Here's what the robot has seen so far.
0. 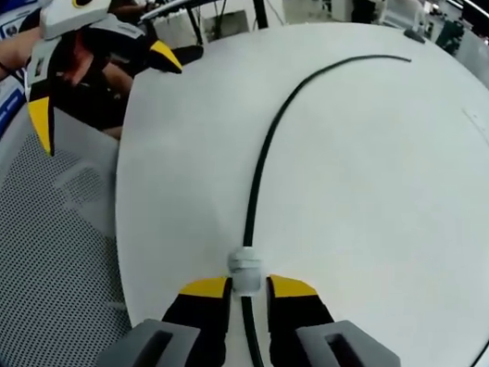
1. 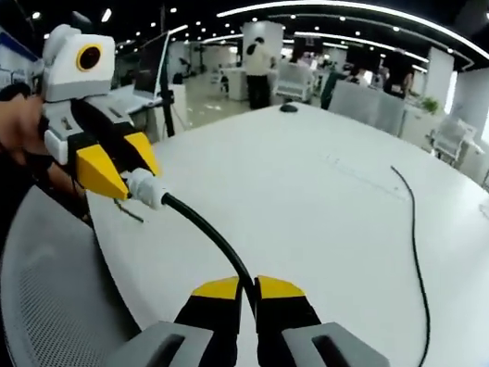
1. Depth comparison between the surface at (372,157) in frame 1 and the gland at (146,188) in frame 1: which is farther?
the surface at (372,157) in frame 1
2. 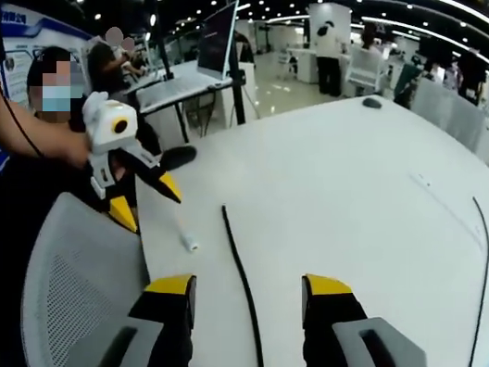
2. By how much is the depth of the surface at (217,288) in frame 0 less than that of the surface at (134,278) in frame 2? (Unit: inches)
6.1 in
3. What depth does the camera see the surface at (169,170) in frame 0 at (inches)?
7.4 in
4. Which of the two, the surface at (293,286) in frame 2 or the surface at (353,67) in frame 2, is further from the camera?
the surface at (353,67) in frame 2
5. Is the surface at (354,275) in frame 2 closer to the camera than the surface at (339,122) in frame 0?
no
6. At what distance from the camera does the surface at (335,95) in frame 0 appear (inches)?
8.2 in
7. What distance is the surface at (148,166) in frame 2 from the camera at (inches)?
10.3 in
